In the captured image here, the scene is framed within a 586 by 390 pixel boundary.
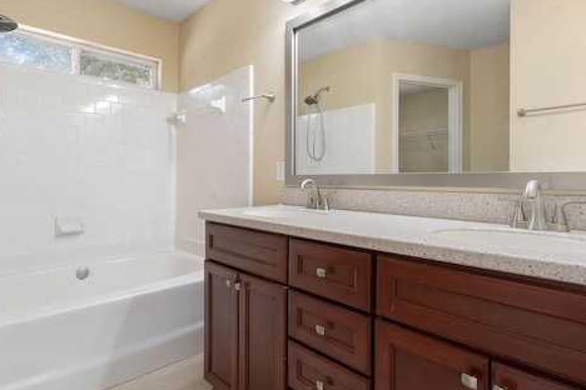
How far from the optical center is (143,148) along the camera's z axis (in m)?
2.90

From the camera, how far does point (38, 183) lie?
7.84ft

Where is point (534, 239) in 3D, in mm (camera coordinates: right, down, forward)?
(732, 133, 1076)

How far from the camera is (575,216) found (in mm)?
1105

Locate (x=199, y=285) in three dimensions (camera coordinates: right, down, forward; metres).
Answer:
(-0.58, 0.56, 2.17)

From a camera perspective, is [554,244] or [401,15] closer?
[554,244]

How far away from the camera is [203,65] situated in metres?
2.78

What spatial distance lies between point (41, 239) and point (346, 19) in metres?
2.47

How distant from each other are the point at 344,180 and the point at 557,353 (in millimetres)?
1195

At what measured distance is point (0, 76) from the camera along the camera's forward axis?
2.23 meters

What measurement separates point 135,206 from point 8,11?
1.58m

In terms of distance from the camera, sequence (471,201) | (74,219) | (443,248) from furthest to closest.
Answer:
(74,219) → (471,201) → (443,248)

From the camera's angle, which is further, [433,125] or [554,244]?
[433,125]

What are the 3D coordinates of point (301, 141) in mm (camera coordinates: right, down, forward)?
(46, -316, 2031)

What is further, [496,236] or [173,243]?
[173,243]

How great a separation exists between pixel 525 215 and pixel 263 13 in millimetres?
1895

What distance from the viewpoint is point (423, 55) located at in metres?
1.50

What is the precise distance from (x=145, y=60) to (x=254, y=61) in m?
1.26

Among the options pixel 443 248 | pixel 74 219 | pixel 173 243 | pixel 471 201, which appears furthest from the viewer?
pixel 173 243

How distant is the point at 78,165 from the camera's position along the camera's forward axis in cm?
256

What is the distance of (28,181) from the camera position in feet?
7.71

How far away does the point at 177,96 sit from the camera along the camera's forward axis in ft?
10.1

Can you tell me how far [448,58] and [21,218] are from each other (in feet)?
9.02
